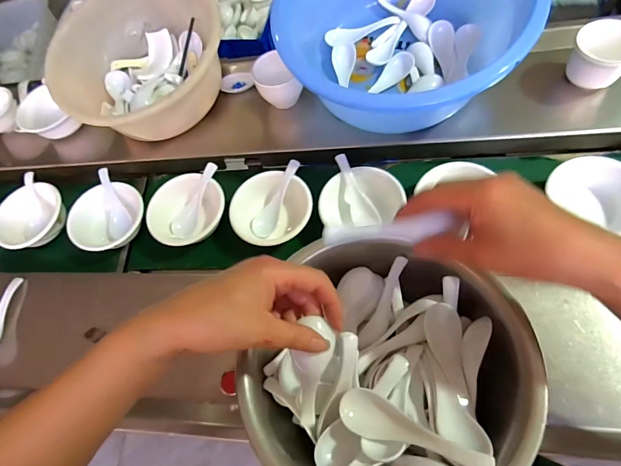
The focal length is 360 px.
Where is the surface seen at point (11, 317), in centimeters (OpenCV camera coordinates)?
(-42.2, 12.1, 49.4)

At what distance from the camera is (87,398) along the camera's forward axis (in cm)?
23.6

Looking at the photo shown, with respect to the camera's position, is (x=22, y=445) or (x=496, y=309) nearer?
(x=22, y=445)

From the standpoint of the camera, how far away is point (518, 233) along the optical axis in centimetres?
22.8

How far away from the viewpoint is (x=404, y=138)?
58.3 centimetres

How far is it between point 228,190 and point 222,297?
0.31 metres

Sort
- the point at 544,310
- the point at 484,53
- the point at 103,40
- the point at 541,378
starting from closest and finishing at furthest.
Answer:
the point at 541,378
the point at 544,310
the point at 484,53
the point at 103,40

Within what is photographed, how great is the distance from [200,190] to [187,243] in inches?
3.14

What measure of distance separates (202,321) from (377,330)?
205 mm

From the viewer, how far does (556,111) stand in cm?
54.2

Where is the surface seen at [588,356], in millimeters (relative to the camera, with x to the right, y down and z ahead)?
(286, 128, 361)

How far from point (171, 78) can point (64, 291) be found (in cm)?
38.5

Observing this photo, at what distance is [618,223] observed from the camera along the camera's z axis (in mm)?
443

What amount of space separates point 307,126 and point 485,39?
11.17 inches

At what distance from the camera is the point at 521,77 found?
52.9 centimetres

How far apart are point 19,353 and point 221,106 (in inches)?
19.00

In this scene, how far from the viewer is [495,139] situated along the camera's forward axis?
1.793 ft

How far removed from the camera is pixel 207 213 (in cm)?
54.9

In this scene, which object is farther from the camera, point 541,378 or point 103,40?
point 103,40

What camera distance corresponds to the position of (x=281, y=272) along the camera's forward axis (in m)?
0.25

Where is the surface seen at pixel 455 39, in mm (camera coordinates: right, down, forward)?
(215, -284, 548)

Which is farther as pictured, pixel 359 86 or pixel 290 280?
pixel 359 86

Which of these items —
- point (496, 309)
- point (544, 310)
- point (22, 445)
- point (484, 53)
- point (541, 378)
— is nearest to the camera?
point (22, 445)
